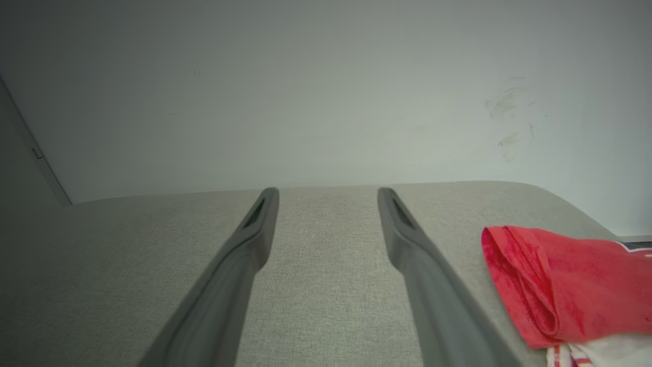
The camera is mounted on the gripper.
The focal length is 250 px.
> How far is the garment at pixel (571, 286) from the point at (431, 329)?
22.8 centimeters
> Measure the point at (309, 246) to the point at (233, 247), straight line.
25.6 centimeters
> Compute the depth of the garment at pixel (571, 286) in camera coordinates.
19.5 centimeters
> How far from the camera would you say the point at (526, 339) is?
18.8 centimeters
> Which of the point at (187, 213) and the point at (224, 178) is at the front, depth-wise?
the point at (187, 213)
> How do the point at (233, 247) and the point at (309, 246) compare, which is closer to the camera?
the point at (233, 247)
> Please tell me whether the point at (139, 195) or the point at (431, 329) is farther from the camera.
the point at (139, 195)
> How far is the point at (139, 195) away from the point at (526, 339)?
99.8 centimeters
